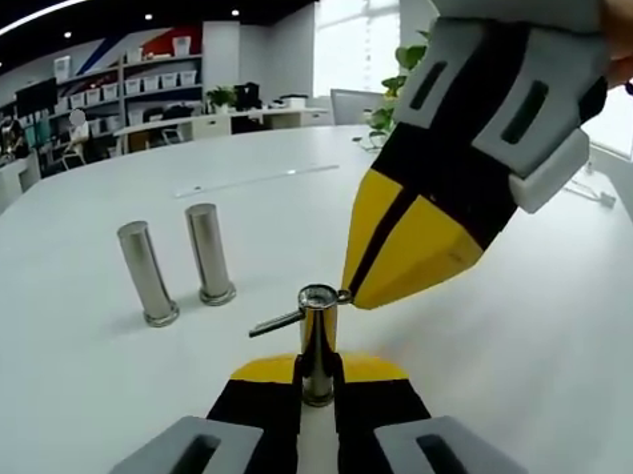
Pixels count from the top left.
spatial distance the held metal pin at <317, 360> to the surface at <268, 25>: 675.0 cm
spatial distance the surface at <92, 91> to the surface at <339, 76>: 433.3 cm
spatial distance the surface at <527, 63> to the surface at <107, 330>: 25.2 cm
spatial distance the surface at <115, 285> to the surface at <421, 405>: 22.3 cm
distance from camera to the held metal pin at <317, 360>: 10.2 cm
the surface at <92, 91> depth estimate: 329.7 cm
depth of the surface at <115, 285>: 18.2 cm
